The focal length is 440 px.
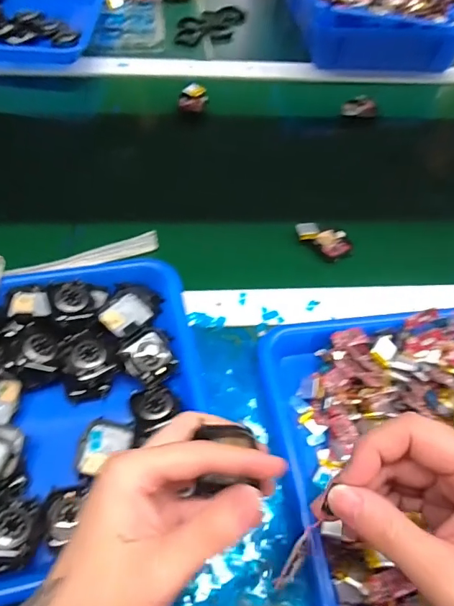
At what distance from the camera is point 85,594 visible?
185mm

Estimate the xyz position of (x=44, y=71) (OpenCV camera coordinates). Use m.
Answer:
(-0.248, -0.311, 0.602)

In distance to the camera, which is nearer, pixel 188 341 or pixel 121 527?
pixel 121 527

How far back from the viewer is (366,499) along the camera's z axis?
20.7 centimetres

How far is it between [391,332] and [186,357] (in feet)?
0.596

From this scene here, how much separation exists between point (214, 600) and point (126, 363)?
0.178 m

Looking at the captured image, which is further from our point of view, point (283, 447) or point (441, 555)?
point (283, 447)

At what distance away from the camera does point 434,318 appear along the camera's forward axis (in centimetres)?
39.3

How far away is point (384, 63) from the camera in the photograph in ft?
2.262

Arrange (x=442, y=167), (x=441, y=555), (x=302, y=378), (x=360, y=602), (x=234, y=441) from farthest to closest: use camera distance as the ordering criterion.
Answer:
(x=442, y=167), (x=302, y=378), (x=360, y=602), (x=234, y=441), (x=441, y=555)

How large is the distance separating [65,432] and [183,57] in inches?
22.67

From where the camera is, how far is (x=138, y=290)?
390 mm

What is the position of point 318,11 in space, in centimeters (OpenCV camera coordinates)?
(12.5, -40.0, 63.3)

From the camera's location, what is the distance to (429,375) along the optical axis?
1.237 feet

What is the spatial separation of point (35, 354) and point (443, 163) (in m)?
1.438

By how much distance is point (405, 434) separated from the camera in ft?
0.680

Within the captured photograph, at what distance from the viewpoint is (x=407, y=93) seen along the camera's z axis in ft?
2.428

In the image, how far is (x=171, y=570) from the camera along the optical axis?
0.622 ft

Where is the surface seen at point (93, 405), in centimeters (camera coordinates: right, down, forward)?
(-10.8, 8.3, 35.1)

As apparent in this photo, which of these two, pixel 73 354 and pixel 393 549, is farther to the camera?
pixel 73 354

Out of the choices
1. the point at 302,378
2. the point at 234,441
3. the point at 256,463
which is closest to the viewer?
the point at 256,463

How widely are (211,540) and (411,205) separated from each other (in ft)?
3.028

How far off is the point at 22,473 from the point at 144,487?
154mm
